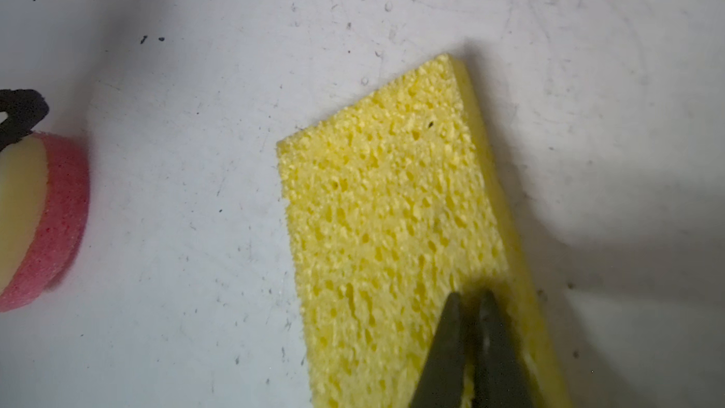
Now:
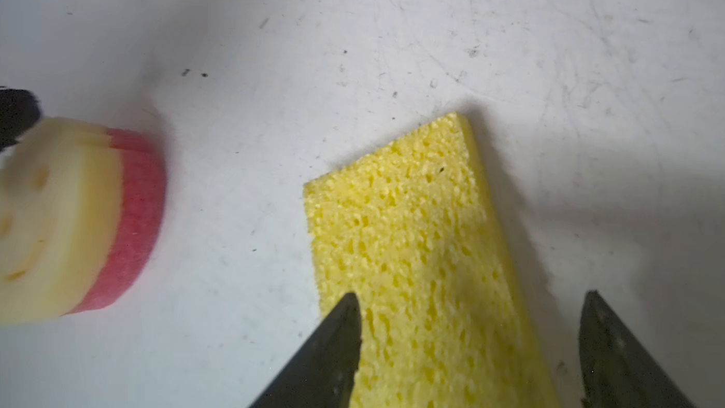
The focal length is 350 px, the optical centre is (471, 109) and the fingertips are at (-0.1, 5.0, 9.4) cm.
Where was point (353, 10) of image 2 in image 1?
out of view
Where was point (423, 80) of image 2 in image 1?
[377, 5]
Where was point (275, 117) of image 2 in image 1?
[231, 70]
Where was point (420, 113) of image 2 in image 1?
[376, 42]
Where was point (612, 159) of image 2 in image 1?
[587, 57]
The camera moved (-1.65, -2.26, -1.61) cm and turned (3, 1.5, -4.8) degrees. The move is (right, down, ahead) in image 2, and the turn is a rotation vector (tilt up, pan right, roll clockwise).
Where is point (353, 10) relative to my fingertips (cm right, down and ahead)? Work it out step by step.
Same point in image 1: out of view, so can't triangulate
Depth: about 18.1 cm
Right of the camera: about -6.1 cm
Down from the camera: about -4.8 cm
From the fingertips = (right, down, depth) - fingertips = (-6.1, -4.8, 18.1) - (-0.1, 5.0, 9.4) = (-6.0, -9.8, 8.7) cm
Would closing now pinch that exact spot? no
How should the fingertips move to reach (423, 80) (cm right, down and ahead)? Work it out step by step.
Same point in image 1: (377, 5)
Lens distortion: small
Corrected for the turn = (377, 5) rotated by (-3, -1.5, 4.8) degrees = (377, 16)
Parallax in y = 16 - 80 = -64 px
Pixels from centre = 16 - 109 = -93 px
Depth = (focal length * move down - pixels from centre * move ahead) / parallax = (350 * (-2.26) - (-93) * (-1.61)) / (-64) = (-791 - 149.73) / (-64) = -940.73 / (-64) = 14.7 cm
Right of the camera = (x - centre x) * depth / focal length = (423 - 471) * 14.7 / 350 = -2.0 cm
Down from the camera = (y - centre y) * depth / focal length = (80 - 109) * 14.7 / 350 = -1.2 cm
From the fingertips = (right, down, depth) - fingertips = (-2.0, -1.2, 14.7) - (-0.1, 5.0, 9.4) = (-1.9, -6.2, 5.3) cm
Would closing now pinch that exact spot? no
